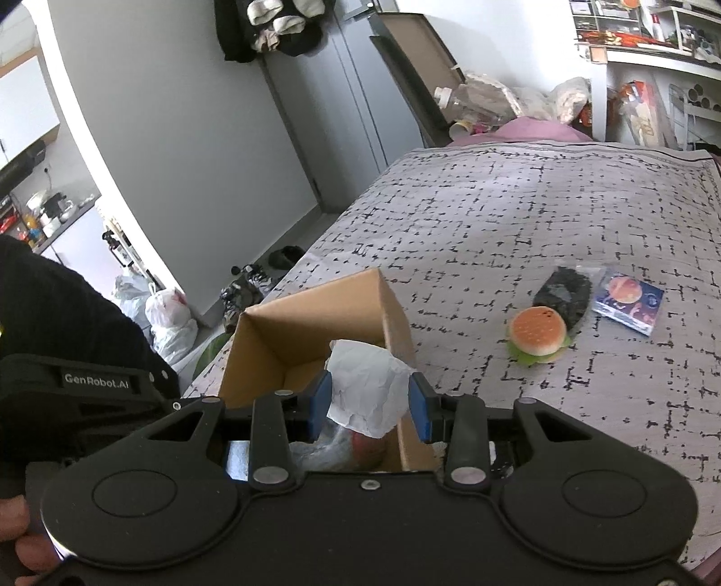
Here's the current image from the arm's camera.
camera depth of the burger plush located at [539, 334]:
0.262m
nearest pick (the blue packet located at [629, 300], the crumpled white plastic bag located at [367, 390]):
The crumpled white plastic bag
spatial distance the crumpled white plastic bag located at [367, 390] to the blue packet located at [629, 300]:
0.273m
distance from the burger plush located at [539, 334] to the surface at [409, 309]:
0.167m
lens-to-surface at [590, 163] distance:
0.495m
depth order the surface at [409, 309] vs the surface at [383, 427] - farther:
The surface at [409, 309]
